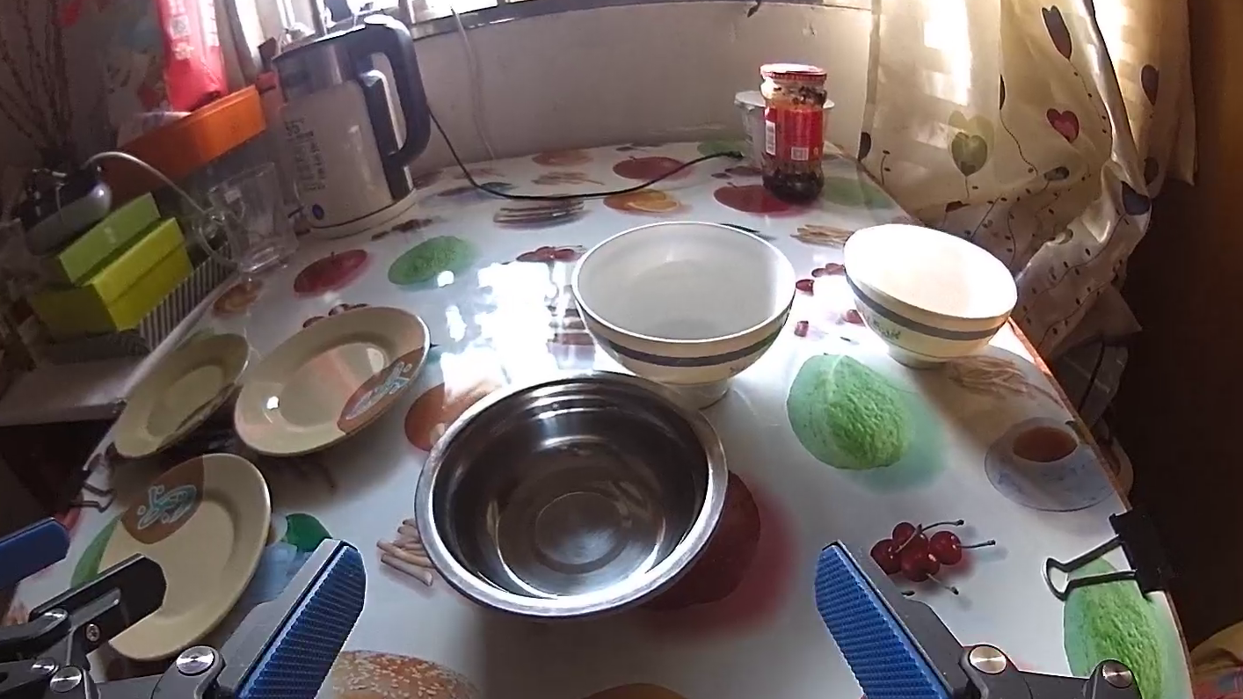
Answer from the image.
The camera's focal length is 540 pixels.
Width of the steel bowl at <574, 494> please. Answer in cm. 12.6 centimetres
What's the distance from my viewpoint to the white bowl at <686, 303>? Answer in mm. 292 millimetres
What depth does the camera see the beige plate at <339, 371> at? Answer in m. 0.351 metres
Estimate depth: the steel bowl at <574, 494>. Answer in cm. 25.6 centimetres
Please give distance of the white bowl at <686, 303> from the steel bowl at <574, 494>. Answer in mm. 120 millimetres
